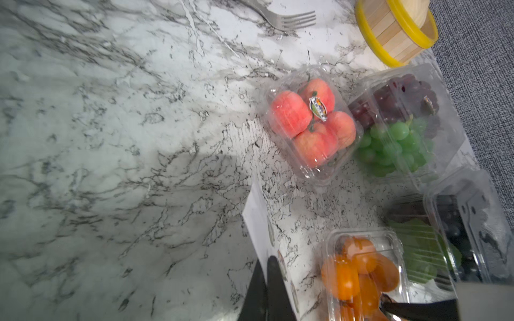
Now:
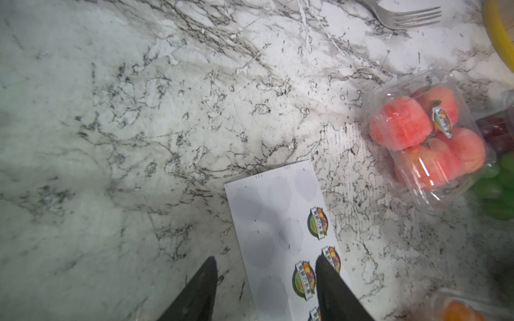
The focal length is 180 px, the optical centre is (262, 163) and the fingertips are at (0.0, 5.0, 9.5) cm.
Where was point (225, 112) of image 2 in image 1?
[107, 127]
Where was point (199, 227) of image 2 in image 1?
[89, 257]
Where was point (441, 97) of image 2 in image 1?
[317, 88]
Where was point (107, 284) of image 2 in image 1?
out of view
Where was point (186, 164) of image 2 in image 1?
[59, 192]
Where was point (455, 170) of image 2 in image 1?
[332, 147]
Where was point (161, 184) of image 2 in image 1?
[24, 223]
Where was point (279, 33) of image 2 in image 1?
[165, 38]
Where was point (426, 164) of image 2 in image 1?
[310, 146]
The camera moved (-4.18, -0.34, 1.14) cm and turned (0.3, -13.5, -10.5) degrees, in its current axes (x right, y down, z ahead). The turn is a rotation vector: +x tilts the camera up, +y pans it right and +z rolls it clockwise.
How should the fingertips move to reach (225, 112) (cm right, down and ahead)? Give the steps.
In image 1: (107, 127)
Lens distortion: small
With the camera's turn undone = (107, 127) rotated by (-0.3, 13.5, 10.5) degrees = (177, 113)
Shift in x = 177 - 225 = -48 px
Pixels from centre = 177 - 262 = -85 px
Depth = (focal length * move right - pixels from centre * move ahead) / shift = (180 * (-4.18) - (-85) * 1.14) / (-48) = (-752.4 - (-96.9)) / (-48) = -655.5 / (-48) = 13.7 cm
Right of the camera ~ -2.8 cm
Down from the camera ~ -3.6 cm
From the fingertips = (right, down, depth) - fingertips = (-2.8, -3.6, 13.7) - (0.0, 5.0, 9.5) = (-2.8, -8.6, 4.2) cm
Between the fingers? no
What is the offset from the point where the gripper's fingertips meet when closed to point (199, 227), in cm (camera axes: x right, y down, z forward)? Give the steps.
In image 1: (89, 257)
Lens distortion: small
With the camera's turn undone = (89, 257) rotated by (-0.3, 13.5, 10.5) degrees = (145, 218)
Shift in x = 145 - 199 = -54 px
Pixels from centre = 145 - 262 = -117 px
Depth = (focal length * move right - pixels from centre * move ahead) / shift = (180 * (-4.18) - (-117) * 1.14) / (-54) = (-752.4 - (-133.38)) / (-54) = -619.02 / (-54) = 11.5 cm
Right of the camera ~ -4.0 cm
Down from the camera ~ 3.8 cm
From the fingertips = (right, down, depth) - fingertips = (-4.0, 3.8, 11.5) - (0.0, 5.0, 9.5) = (-4.0, -1.2, 2.0) cm
Between the fingers? no
